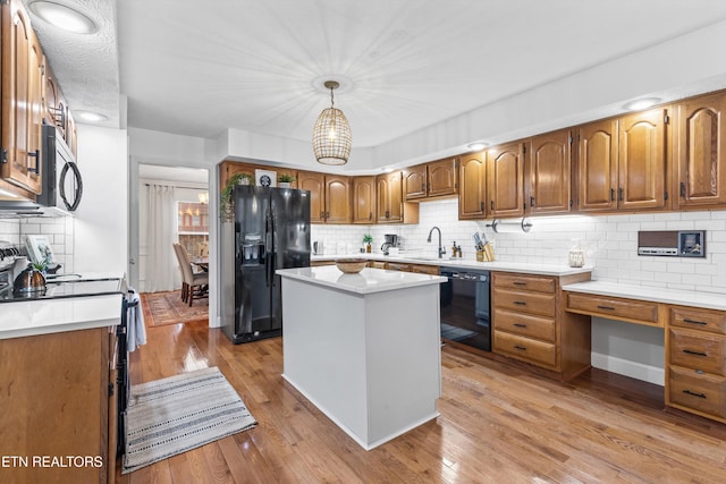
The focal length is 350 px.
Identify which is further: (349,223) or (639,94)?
(349,223)

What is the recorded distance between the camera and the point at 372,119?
12.8 ft

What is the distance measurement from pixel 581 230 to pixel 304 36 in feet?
9.64

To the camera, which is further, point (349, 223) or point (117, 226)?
point (349, 223)

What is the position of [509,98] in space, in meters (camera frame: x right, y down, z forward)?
(1.39, -1.36, 3.29)

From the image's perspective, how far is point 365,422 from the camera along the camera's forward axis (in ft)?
6.60

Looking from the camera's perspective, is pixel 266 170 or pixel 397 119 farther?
pixel 266 170

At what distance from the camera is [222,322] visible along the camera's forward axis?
454 centimetres

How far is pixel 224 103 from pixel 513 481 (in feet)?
12.2

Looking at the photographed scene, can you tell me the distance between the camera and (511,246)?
3922 millimetres

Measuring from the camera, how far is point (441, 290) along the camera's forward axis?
3924mm

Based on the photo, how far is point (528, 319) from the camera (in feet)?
10.3

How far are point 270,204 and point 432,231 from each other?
224 cm

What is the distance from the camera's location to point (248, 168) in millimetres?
4566

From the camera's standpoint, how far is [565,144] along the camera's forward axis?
3141 millimetres

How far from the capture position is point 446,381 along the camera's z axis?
2.93 m

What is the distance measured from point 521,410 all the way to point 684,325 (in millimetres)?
1226

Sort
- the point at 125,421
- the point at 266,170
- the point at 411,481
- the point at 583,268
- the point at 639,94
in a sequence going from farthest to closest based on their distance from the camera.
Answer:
the point at 266,170 → the point at 583,268 → the point at 639,94 → the point at 125,421 → the point at 411,481

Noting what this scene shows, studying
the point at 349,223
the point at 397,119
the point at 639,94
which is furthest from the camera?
the point at 349,223

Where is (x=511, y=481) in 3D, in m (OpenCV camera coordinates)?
(0.74, 1.20, 1.74)

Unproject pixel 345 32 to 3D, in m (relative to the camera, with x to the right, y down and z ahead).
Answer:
(-0.11, -1.35, 2.23)

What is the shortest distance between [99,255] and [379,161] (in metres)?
3.49

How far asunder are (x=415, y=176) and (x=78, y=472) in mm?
4242
